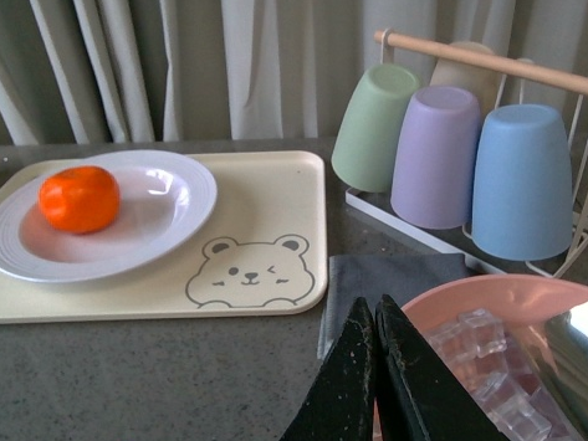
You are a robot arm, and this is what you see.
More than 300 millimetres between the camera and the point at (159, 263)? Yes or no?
yes

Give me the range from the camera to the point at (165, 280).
around 467 millimetres

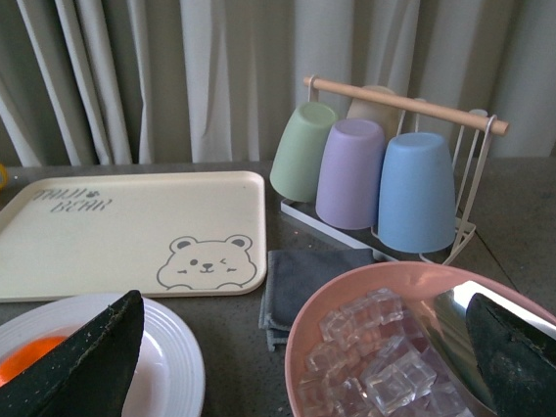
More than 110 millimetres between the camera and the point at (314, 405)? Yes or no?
yes

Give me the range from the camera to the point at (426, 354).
around 288 millimetres

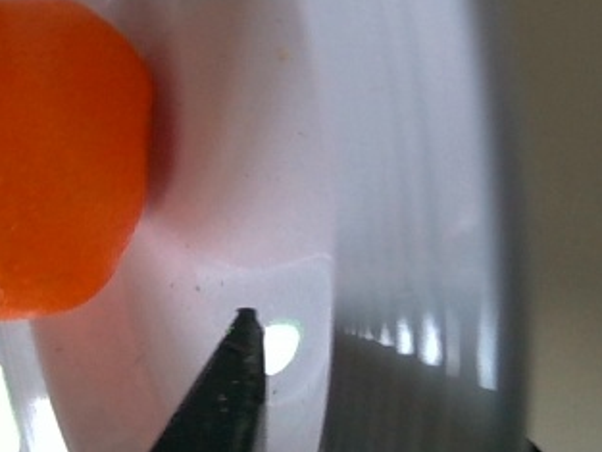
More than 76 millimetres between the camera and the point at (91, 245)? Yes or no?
yes

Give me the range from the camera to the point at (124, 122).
around 147 millimetres

